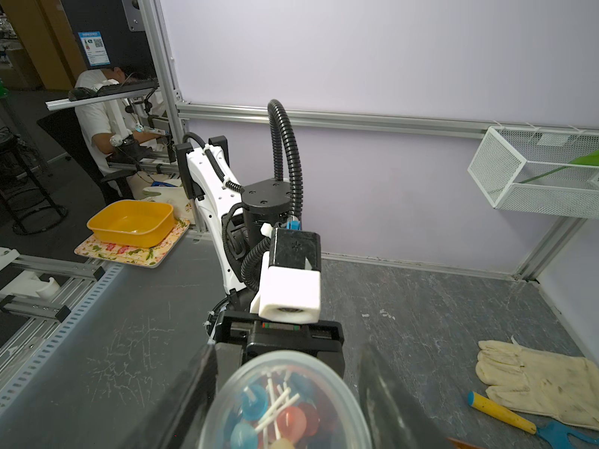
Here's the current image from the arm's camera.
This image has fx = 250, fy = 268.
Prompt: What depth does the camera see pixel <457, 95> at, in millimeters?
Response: Approx. 557 mm.

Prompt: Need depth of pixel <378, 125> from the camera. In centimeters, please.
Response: Approx. 58.5 cm.

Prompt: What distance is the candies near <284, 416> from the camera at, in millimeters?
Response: Approx. 96 mm.

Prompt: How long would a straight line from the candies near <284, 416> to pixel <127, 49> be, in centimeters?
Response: Approx. 82.2 cm.

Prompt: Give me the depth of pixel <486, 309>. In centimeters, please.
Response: Approx. 68.5 cm.

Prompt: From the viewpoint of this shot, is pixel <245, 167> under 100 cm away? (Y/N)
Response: Y.

